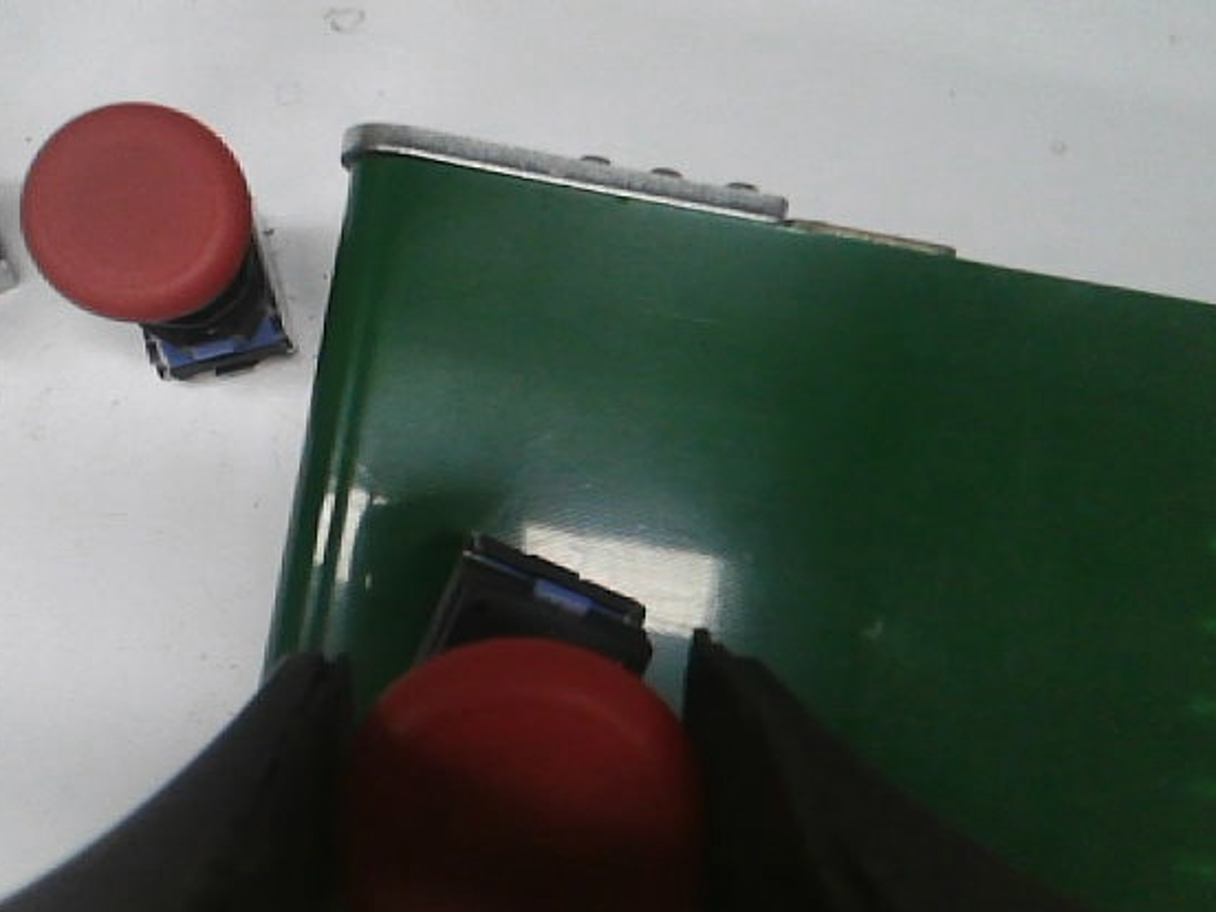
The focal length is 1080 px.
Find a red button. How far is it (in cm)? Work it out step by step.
Pixel: (135, 203)
Edges: (23, 212), (250, 212)
Size in pixels = 250 - 23 = 227 px
Real size ≈ 3.8 cm
Depth = focal length · real size / size in pixels = 1080 · 3.8 / 227 = 18.1 cm
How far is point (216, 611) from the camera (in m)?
0.26
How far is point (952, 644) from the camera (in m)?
0.20
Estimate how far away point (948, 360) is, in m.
0.20
